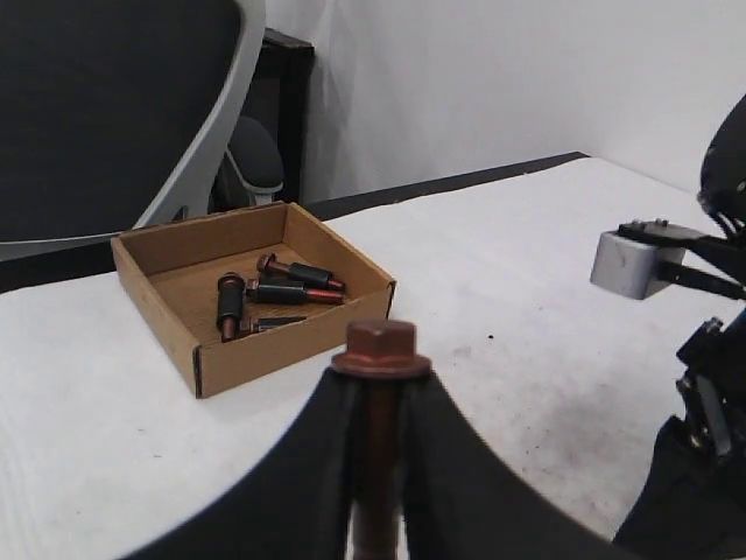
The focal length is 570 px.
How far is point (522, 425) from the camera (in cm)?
36.5
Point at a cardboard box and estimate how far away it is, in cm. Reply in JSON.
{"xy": [171, 265], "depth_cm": 47.9}
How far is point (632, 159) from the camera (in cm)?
79.4
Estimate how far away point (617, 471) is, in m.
0.34
